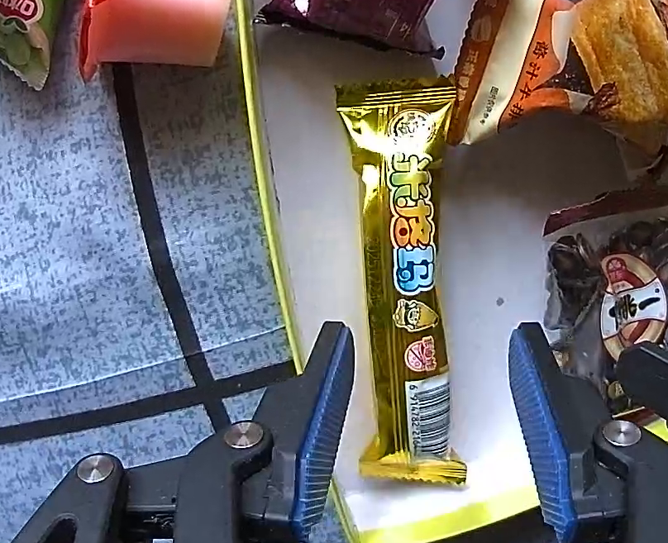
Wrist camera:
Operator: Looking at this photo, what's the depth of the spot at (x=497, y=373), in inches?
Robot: Around 6.9 inches
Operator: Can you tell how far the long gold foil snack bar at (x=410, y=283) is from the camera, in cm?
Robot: Around 14.4 centimetres
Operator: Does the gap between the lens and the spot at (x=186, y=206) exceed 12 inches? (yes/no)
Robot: No
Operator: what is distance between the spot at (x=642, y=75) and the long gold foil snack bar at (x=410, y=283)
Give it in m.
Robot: Around 0.089 metres
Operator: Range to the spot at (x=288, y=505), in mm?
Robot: Around 73 millimetres
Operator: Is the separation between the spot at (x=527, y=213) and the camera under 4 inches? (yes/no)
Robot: No
